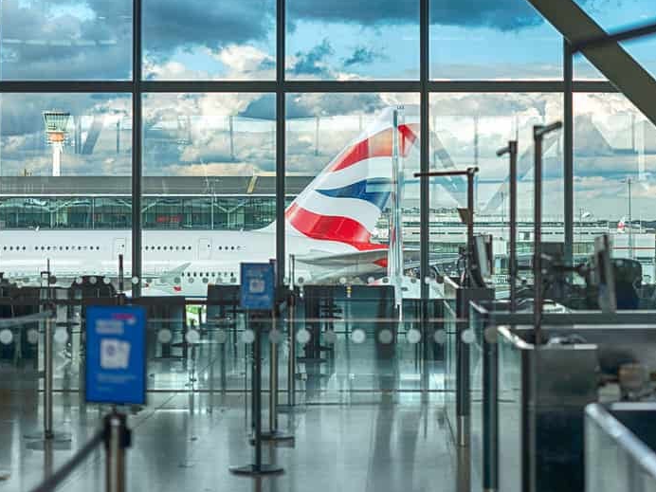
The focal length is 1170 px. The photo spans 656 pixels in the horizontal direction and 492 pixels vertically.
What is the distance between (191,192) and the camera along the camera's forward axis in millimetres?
12384

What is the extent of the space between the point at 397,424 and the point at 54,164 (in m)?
6.11

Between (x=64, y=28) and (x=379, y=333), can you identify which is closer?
(x=379, y=333)

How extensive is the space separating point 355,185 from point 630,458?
9.69m

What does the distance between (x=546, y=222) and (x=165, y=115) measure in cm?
414

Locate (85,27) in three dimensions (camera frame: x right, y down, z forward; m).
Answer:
(-2.54, -2.30, 12.39)

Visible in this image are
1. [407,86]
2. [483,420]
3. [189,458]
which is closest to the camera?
[483,420]

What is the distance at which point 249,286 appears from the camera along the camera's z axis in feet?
24.0

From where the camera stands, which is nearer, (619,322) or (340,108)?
(619,322)

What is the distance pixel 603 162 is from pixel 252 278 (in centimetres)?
599

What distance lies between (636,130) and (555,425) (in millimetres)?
8542

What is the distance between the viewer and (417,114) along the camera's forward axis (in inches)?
478

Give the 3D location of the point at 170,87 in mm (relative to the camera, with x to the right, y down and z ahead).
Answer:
(-1644, -1652, 12278)

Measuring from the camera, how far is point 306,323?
24.4ft

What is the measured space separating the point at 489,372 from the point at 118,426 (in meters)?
2.47

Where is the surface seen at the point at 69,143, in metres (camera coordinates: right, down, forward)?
(-2.72, -1.08, 12.46)

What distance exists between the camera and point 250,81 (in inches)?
482

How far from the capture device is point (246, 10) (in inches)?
483

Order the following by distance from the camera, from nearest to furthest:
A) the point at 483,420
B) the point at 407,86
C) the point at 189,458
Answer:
the point at 483,420, the point at 189,458, the point at 407,86

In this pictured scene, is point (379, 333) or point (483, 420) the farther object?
point (379, 333)

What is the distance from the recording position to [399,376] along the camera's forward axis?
7.83 metres

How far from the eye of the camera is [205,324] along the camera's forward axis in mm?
7701

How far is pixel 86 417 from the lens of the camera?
26.2 feet
